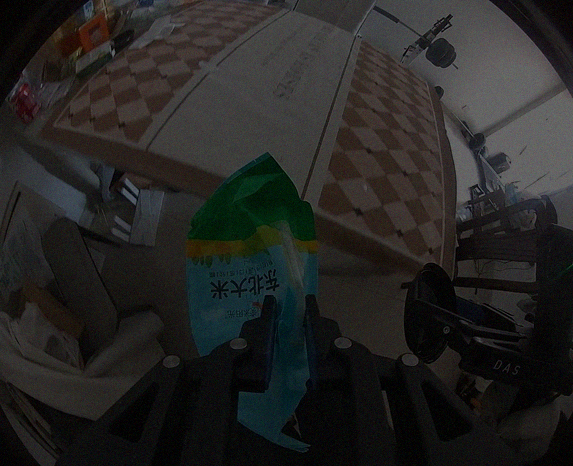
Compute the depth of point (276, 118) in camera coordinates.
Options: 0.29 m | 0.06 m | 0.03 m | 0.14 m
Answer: 0.29 m
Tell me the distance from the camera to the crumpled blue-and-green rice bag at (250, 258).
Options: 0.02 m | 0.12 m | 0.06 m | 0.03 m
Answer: 0.12 m
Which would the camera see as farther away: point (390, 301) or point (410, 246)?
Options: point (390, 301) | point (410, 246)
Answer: point (390, 301)
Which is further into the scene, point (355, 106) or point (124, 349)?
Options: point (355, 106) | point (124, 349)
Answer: point (124, 349)
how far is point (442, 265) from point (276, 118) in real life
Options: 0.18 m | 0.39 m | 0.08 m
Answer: 0.39 m
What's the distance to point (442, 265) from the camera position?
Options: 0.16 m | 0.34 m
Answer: 0.34 m
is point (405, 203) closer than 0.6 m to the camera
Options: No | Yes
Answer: Yes
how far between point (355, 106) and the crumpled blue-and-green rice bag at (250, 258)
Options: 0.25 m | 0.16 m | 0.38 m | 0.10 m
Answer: 0.38 m
